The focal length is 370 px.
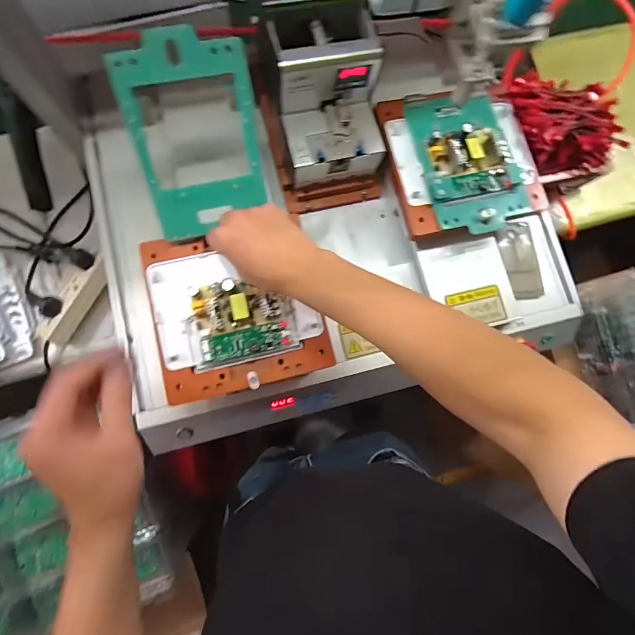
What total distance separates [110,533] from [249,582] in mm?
196

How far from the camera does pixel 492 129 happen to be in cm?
50.4

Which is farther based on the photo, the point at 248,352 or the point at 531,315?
the point at 531,315

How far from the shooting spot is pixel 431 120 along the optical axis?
20.14 inches

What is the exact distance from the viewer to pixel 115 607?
28.8 cm

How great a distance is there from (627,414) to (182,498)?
0.811m

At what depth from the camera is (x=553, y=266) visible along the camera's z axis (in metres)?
0.567

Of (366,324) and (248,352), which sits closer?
(366,324)

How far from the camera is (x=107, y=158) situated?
0.523m

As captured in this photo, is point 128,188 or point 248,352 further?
point 128,188

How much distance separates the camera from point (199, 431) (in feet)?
1.636

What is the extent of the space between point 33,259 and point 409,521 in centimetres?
70.4

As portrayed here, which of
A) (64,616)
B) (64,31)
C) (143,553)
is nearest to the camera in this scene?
(64,616)

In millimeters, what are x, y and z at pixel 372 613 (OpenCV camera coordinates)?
(63, 340, 431)

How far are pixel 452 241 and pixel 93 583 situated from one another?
512 millimetres

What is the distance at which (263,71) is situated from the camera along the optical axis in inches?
20.94

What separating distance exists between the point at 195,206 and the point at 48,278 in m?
0.374

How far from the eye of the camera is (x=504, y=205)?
0.498 meters

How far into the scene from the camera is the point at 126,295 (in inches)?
19.76

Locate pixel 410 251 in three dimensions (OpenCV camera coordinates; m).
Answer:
(0.134, -0.094, 0.540)

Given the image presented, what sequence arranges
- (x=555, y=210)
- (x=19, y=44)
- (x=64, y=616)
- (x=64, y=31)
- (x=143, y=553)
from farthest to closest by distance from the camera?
(x=555, y=210) → (x=143, y=553) → (x=64, y=31) → (x=19, y=44) → (x=64, y=616)

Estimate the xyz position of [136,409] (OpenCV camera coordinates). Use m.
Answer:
(-0.228, 0.115, 0.472)
